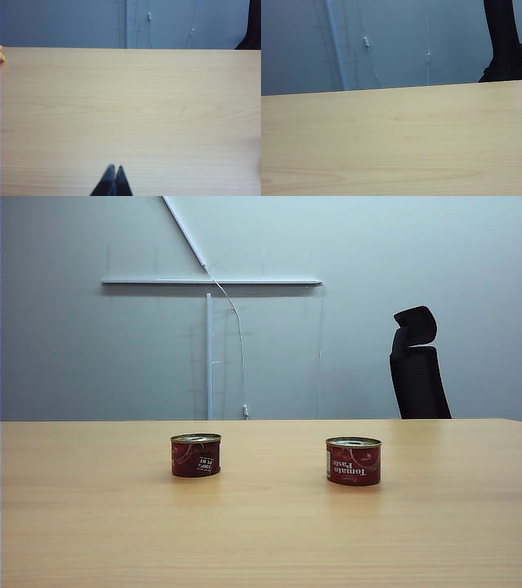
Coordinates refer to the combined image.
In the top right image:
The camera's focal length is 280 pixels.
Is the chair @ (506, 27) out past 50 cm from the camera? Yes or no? Yes
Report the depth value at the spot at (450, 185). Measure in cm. 36.6 cm
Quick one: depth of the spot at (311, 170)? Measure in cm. 44.1 cm
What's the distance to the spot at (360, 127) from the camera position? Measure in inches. 21.9 in
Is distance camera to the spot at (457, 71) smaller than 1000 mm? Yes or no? No
